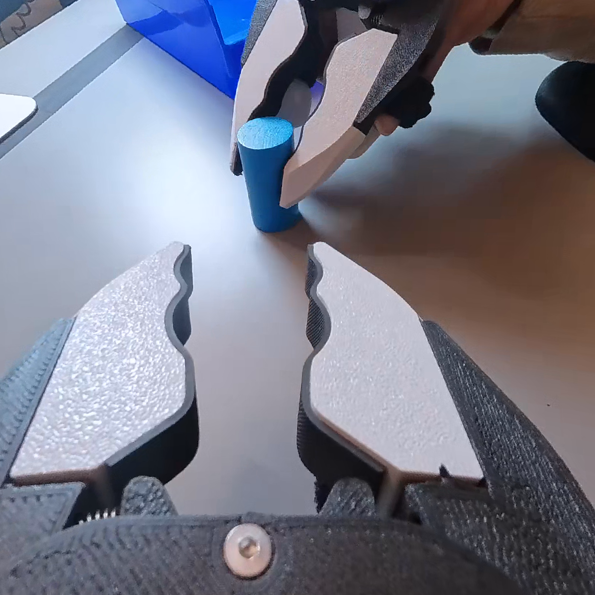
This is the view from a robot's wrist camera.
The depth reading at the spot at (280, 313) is 8.3 inches.
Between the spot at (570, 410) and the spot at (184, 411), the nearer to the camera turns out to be the spot at (184, 411).
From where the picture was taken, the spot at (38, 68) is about 15.9 inches away.
